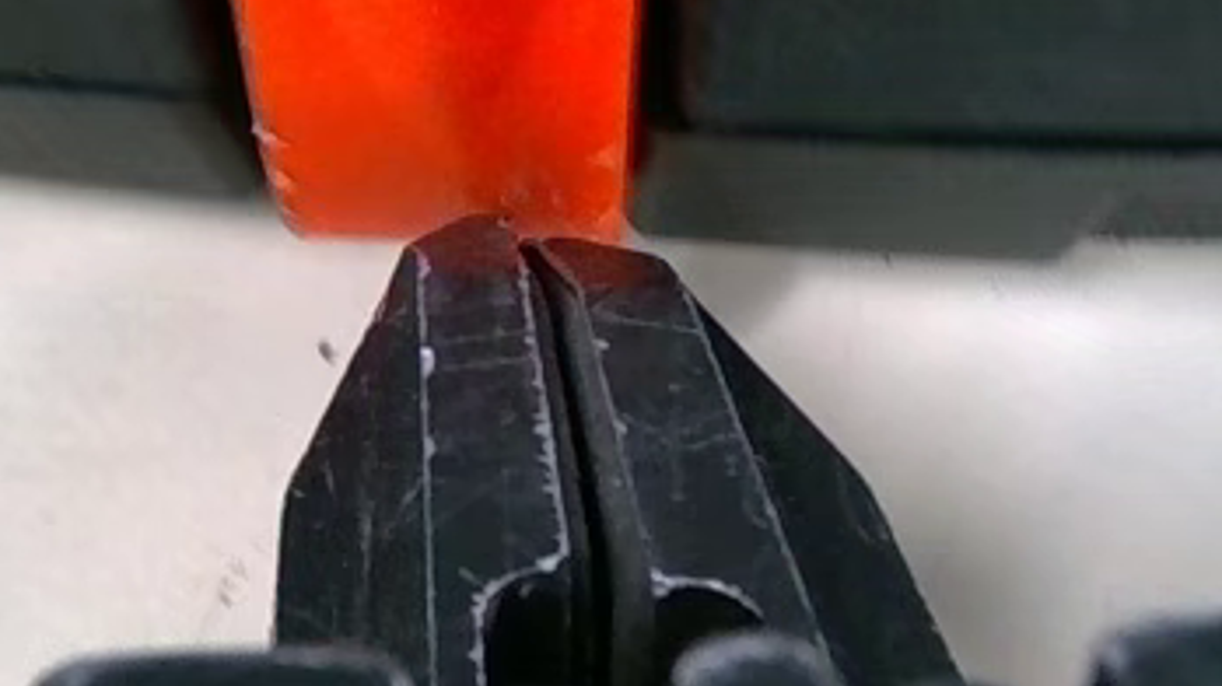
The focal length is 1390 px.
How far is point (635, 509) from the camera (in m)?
0.069
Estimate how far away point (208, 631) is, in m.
0.114
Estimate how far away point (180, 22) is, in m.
0.094
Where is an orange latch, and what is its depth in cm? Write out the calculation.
Position in the image: (432, 15)
Endpoints: (236, 12), (635, 19)
Apparent size = sqrt((635 - 236)^2 + (19 - 12)^2) = 399 px
True size ≈ 2.6 cm
Depth = focal length * true size / apparent size = 1390 * 2.6 / 399 = 9.1 cm
